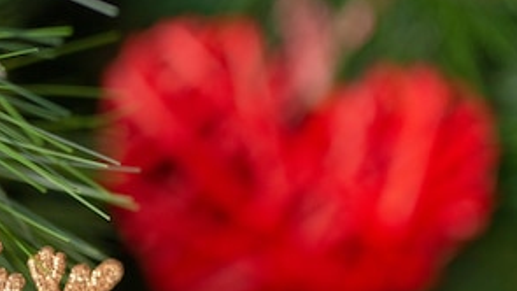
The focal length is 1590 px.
Operator: How far is the red yarn heart near column 288, row 188 from me, looking through this camera?
Robot: Roughly 0.500 m
